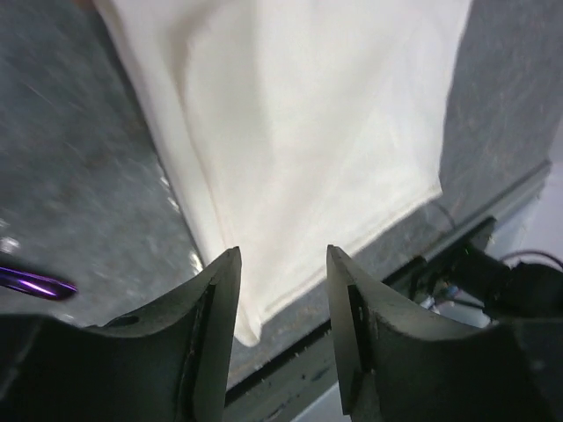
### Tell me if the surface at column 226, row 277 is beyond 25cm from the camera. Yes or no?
no

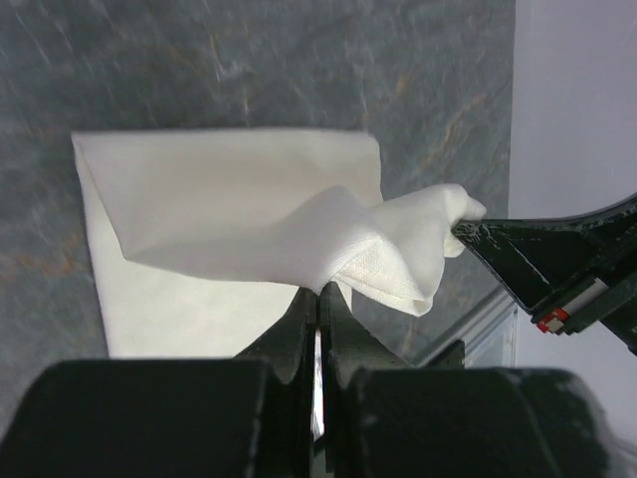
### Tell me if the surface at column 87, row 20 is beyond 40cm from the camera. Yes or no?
no

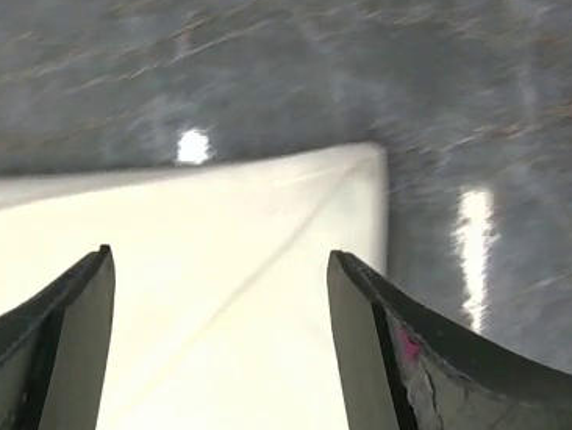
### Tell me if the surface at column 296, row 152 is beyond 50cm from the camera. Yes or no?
no

